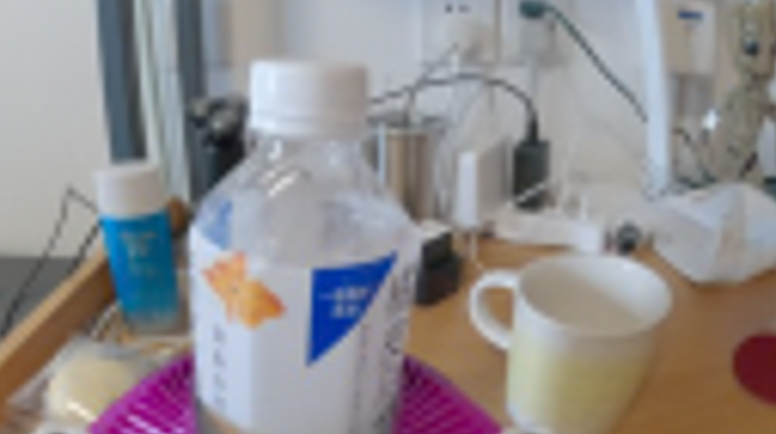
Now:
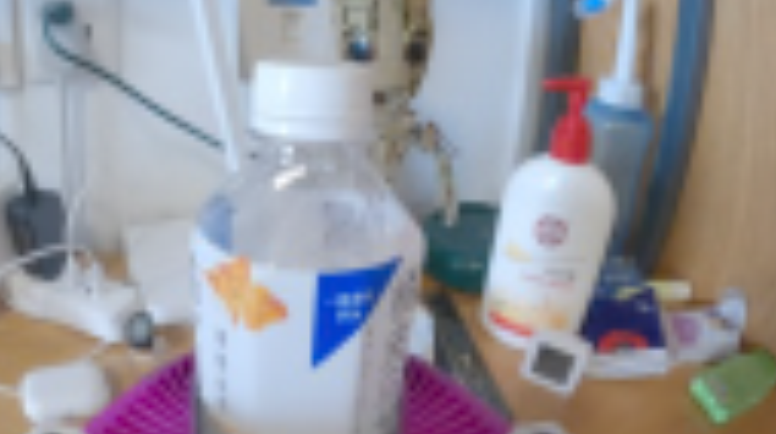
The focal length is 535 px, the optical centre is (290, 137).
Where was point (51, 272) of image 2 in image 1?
[537, 206]
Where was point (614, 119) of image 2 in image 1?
out of view
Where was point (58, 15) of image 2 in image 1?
[531, 10]
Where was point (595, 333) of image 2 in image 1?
out of view
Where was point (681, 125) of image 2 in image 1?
out of view
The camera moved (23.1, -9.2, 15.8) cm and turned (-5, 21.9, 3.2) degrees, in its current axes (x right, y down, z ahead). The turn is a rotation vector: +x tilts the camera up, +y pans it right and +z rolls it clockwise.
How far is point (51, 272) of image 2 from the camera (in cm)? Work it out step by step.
Same point in image 1: (537, 206)
Lens distortion: too large to triangulate
Depth ≈ 37.3 cm
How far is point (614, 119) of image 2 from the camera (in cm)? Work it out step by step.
Same point in image 1: out of view, so can't triangulate
Depth ≈ 35.3 cm
